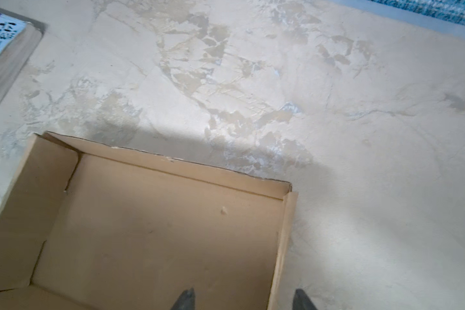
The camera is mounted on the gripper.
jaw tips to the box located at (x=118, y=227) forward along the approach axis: 143 millimeters
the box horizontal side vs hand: left
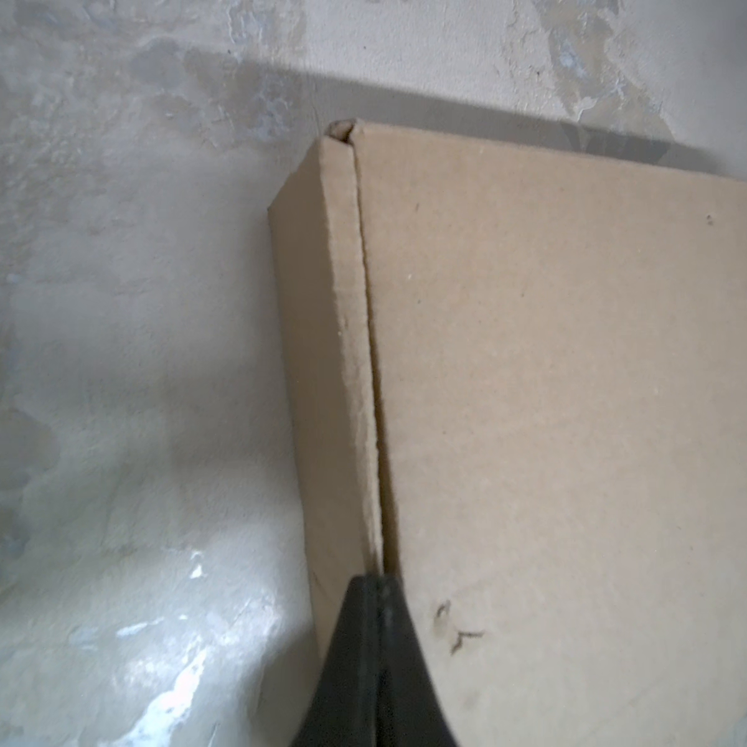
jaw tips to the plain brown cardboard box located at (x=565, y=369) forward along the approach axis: 48 millimeters
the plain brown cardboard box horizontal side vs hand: right
